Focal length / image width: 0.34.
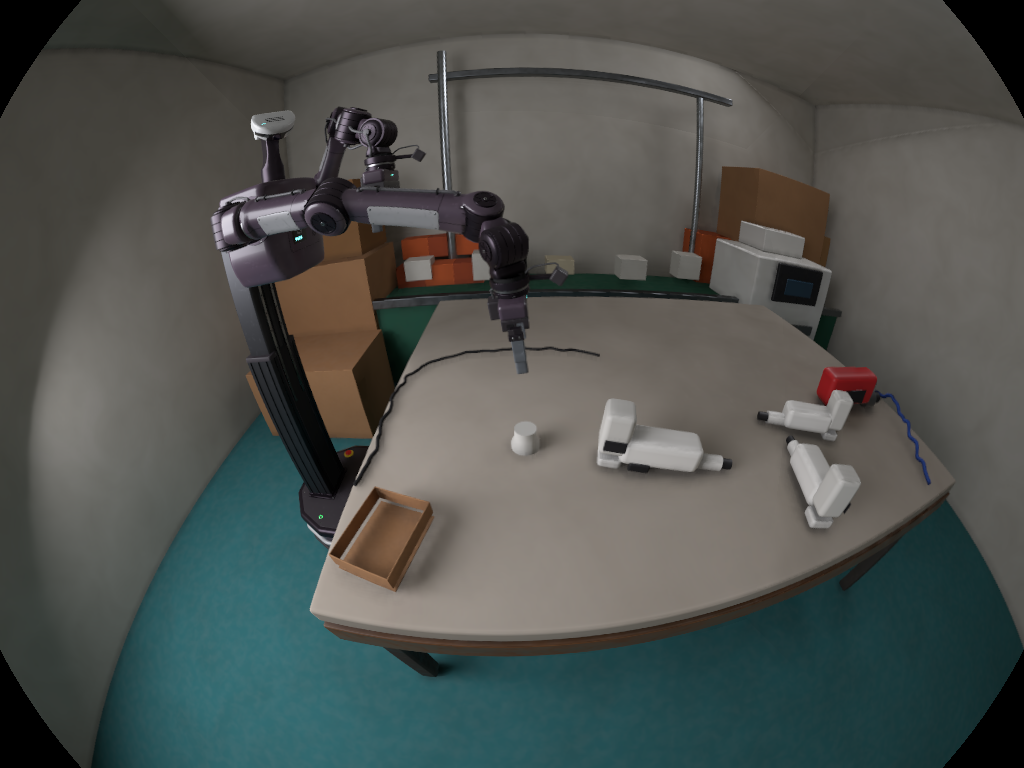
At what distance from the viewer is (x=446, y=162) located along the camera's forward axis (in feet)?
7.027

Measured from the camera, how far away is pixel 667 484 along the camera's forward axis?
0.694 metres

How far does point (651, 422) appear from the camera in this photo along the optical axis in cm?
87.7

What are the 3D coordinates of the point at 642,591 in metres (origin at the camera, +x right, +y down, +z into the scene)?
(0.223, 0.355, 0.493)

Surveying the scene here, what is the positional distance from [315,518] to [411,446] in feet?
2.388

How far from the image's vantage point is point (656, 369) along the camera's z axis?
1108 millimetres

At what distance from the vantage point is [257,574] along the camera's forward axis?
44.35 inches

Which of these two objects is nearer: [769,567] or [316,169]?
[769,567]

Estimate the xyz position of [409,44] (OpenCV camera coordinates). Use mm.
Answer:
(-819, -2712, 1742)

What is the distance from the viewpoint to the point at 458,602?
0.496 m

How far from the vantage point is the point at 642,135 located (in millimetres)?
2199

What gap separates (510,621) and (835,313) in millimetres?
3411

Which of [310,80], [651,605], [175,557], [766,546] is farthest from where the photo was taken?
[310,80]

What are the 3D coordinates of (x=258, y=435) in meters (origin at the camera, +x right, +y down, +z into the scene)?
(-1.768, 0.359, 1.961)

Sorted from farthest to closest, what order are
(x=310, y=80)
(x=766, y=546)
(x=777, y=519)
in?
(x=310, y=80), (x=777, y=519), (x=766, y=546)

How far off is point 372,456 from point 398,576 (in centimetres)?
34.8

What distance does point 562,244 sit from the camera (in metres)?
2.744

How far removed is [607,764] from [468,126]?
3.638 meters

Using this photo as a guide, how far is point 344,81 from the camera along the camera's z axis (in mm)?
1865

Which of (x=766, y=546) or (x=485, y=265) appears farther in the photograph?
(x=485, y=265)

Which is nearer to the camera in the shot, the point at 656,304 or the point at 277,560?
the point at 277,560

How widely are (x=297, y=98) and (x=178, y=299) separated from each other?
2.062 metres

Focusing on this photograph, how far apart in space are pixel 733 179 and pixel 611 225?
1174mm
